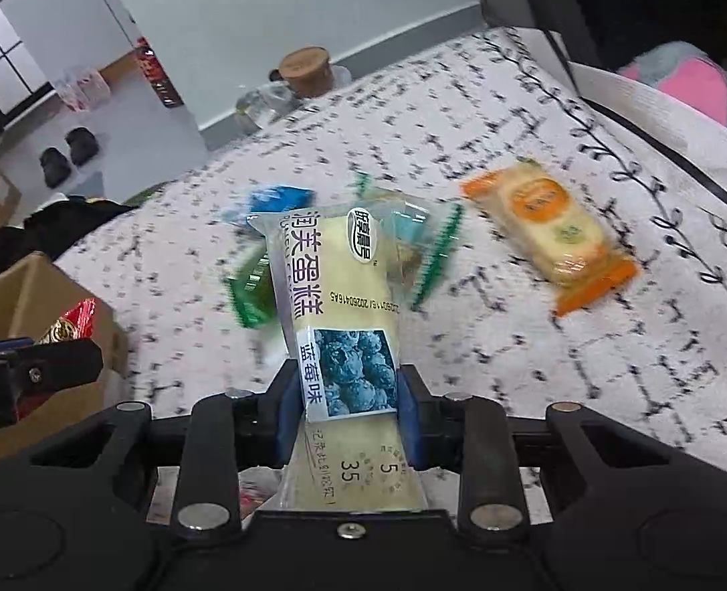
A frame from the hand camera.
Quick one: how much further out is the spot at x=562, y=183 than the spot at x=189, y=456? by 20.4 cm
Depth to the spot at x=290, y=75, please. Looks like 118.5 cm.
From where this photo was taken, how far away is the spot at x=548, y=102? Estimated at 30.1 cm.
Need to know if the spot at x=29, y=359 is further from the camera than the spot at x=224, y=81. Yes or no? no
